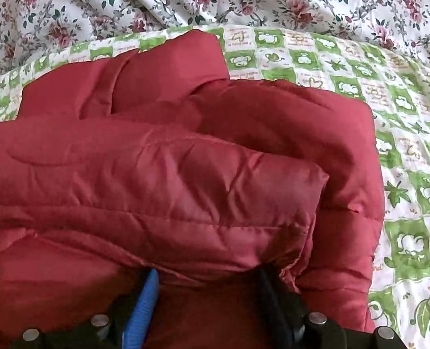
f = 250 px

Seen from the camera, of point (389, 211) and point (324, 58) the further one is point (324, 58).
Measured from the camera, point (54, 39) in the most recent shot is 11.9 inches away.
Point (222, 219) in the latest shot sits 3.9 inches from the camera.
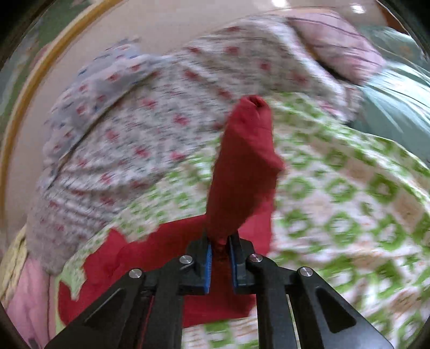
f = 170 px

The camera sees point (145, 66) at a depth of 13.1 inches.
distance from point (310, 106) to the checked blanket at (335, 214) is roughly 9.3 inches
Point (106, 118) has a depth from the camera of 14.7 inches.
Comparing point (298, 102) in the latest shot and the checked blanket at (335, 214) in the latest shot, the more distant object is point (298, 102) in the latest shot.
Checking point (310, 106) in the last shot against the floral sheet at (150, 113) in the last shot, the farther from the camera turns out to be the floral sheet at (150, 113) in the last shot.
